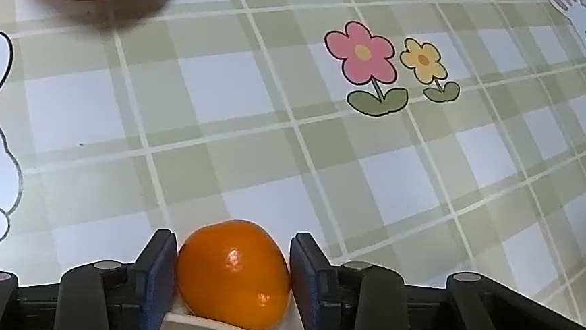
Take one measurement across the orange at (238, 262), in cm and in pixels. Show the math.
Real size ≈ 3.0 cm
Edge pixels: (221, 321), (250, 221)
Apparent size = √((250 - 221)² + (321 - 221)²) = 104 px
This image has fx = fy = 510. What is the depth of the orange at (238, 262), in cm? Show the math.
Distance from the camera = focal length × real size / apparent size = 510 × 3.0 / 104 = 14.7 cm
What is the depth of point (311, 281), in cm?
11.3
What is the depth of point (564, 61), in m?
0.302
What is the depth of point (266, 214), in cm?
18.3
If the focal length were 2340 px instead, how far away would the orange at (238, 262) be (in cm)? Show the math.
Distance from the camera = focal length × real size / apparent size = 2340 × 3.0 / 104 = 67.5 cm
